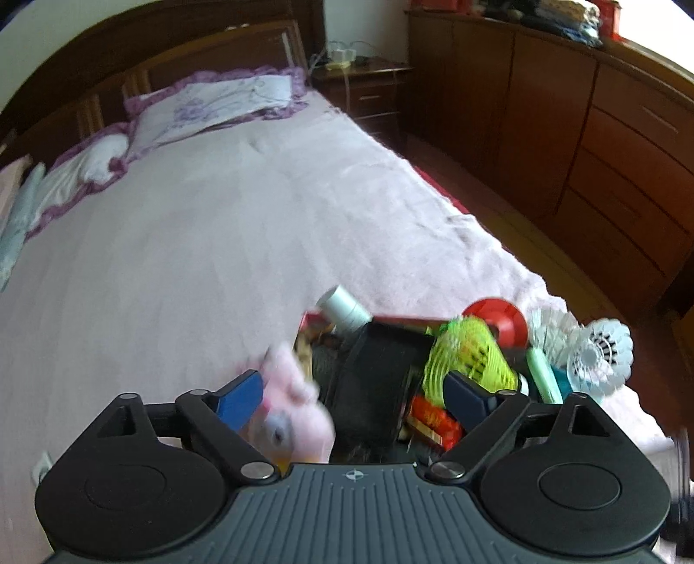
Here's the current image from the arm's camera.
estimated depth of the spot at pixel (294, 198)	0.629 meters
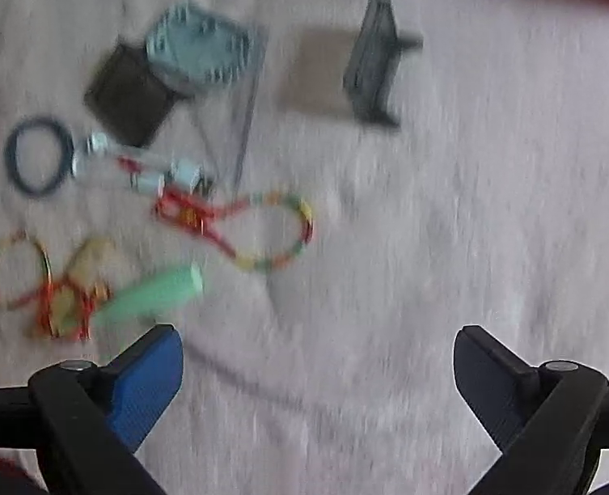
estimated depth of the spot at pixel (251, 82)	0.364 meters
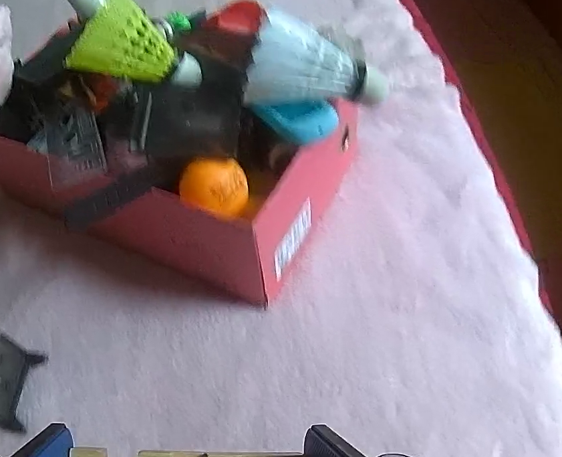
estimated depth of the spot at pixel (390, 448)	0.286 meters
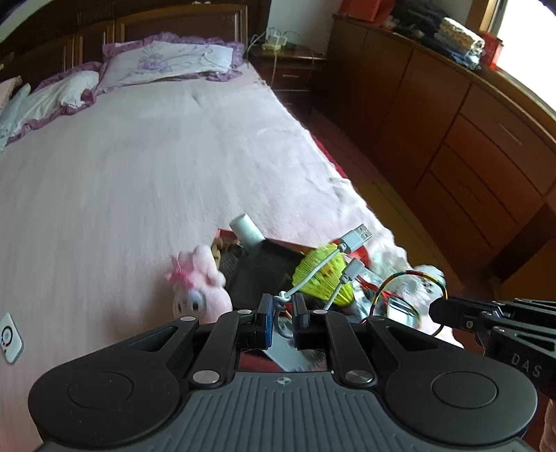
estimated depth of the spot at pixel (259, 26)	1.220 meters
